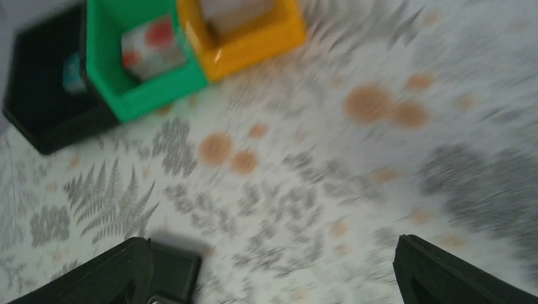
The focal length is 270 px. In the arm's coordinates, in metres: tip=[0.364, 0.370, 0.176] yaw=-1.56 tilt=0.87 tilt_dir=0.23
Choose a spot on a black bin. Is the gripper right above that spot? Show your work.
Black bin: pixel (56, 117)
Spot straight below the gripper: (325, 262)
Offset right in the picture: about -0.352 m
Offset up in the picture: about 0.189 m
Picture right, in the arm's axes = (cos(yaw), sin(yaw)) = (cos(-1.56), sin(-1.56)) = (0.011, -1.000)
Picture up, in the arm's axes = (-sin(yaw), cos(yaw)) = (1.000, 0.011)
Move = offset right * picture right + offset up * picture up = -0.352 * (0.011, -1.000) + 0.189 * (1.000, 0.011) = (0.185, 0.354) m
Goal = tip + move = (0.364, 0.370) + (0.185, 0.354) = (0.549, 0.724) m
Distance to move = sqrt(0.185^2 + 0.354^2) = 0.399 m
Lined up (within 0.02 m)? 0.399 >= 0.02, so no
